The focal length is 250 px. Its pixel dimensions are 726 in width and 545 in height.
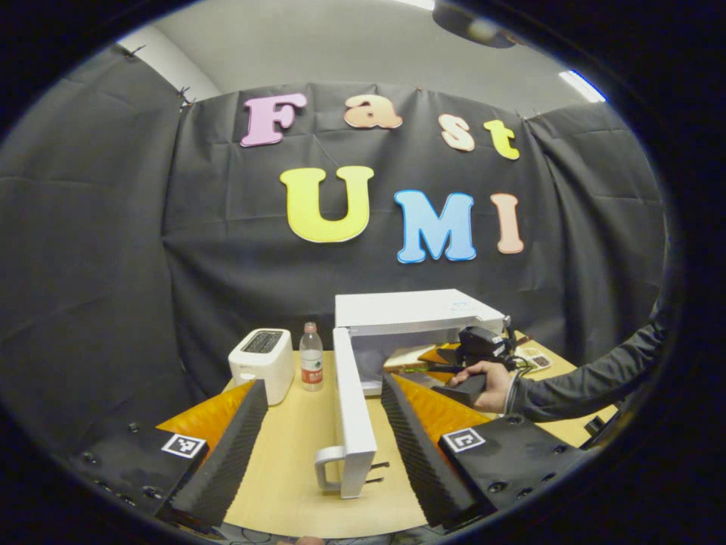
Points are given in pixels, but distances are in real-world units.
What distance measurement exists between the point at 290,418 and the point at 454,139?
1.37 metres

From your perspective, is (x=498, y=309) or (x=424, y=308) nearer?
(x=424, y=308)

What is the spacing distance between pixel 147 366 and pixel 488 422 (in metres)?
1.00

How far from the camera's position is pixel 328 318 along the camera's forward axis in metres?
0.89

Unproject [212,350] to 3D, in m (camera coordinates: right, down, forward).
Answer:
(-0.621, 0.381, 0.827)

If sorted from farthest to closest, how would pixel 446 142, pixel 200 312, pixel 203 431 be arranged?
pixel 446 142
pixel 200 312
pixel 203 431

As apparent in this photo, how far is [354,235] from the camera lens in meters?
0.88

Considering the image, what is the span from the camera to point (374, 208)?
900mm

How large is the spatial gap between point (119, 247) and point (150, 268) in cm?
17.2

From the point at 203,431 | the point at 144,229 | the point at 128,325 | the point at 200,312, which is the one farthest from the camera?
the point at 200,312

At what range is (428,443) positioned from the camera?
72 mm

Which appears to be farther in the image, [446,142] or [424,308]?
[446,142]

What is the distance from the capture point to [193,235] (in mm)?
758

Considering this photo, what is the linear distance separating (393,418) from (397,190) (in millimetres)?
929

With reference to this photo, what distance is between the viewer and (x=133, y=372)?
1.556 ft

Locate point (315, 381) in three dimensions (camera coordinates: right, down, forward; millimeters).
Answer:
(-124, 352, 616)

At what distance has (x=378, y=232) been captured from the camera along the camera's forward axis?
913 mm

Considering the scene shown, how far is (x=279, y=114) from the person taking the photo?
31.71 inches

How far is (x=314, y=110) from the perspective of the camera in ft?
2.72

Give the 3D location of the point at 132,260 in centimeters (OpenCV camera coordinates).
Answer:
(-78.1, -5.7, 54.8)

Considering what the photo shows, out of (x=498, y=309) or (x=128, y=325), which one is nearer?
(x=128, y=325)

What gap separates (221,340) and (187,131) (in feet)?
3.55

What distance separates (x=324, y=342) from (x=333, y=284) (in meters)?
0.26
